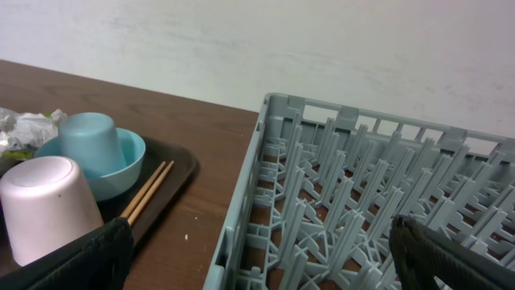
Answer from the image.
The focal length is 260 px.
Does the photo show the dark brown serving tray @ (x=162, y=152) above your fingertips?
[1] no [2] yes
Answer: [2]
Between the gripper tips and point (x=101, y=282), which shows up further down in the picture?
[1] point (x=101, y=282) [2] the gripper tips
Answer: [1]
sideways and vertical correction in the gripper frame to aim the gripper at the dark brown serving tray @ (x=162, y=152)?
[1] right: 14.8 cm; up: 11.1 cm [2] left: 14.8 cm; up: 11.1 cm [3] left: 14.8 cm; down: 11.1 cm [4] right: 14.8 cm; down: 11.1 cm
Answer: [3]
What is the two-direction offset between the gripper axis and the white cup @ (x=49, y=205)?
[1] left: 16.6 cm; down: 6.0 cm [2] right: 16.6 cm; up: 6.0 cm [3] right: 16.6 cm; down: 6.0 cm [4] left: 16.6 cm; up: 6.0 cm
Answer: [1]
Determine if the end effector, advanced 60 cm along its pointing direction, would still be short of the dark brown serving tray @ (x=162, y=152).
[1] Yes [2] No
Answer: [2]
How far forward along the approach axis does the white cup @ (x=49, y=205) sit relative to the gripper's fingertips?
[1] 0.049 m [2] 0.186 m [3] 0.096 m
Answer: [3]
